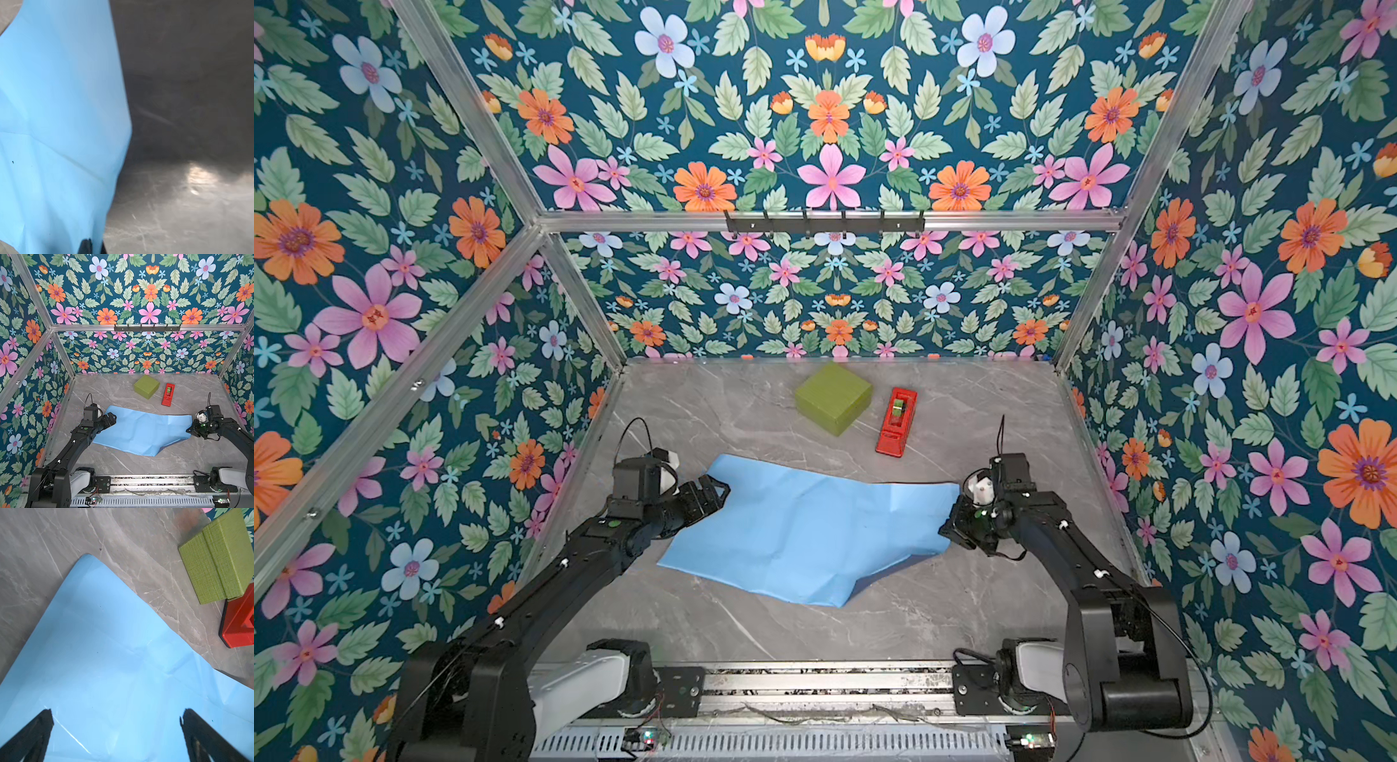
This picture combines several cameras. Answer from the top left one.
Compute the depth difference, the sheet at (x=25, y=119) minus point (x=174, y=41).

It's 57 mm farther away.

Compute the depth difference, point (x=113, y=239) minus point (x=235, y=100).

It's 65 mm farther away.

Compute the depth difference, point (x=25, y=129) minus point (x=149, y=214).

It's 23 mm farther away.

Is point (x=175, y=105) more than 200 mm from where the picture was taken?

no

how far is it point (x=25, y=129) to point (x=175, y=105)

Estimated: 125 mm.

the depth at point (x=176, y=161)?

About 117 mm.

